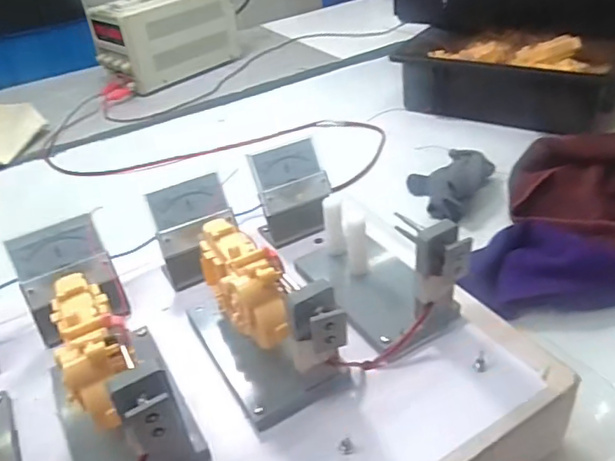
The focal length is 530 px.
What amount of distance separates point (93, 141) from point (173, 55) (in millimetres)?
257

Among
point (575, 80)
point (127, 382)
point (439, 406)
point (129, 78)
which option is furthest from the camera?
point (129, 78)

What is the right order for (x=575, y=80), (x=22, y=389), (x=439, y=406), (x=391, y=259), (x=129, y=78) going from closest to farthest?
(x=439, y=406)
(x=22, y=389)
(x=391, y=259)
(x=575, y=80)
(x=129, y=78)

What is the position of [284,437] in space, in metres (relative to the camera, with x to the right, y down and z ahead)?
(-0.014, 0.123, 0.313)

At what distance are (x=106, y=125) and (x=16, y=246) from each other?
566mm

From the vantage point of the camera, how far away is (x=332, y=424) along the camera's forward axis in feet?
1.036

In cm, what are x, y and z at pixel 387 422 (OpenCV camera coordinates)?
(4.8, 11.4, 31.3)

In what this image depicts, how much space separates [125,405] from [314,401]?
0.407 ft

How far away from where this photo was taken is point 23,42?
6.156 ft

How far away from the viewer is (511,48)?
843mm

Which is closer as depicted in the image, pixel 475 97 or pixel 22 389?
pixel 22 389

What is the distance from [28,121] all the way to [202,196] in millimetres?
612

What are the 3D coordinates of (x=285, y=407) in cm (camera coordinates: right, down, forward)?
(-1.3, 10.8, 32.2)

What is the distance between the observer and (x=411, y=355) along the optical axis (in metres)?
0.355

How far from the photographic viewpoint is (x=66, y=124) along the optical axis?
0.885 metres

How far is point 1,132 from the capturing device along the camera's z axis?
851 millimetres

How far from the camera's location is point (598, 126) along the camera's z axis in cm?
73.6

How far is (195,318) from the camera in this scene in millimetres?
394

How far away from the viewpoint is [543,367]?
33.5 cm

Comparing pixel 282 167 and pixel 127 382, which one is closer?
pixel 127 382

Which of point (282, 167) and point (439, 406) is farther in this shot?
point (282, 167)

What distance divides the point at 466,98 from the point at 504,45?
0.509ft

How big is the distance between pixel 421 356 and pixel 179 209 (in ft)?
0.704
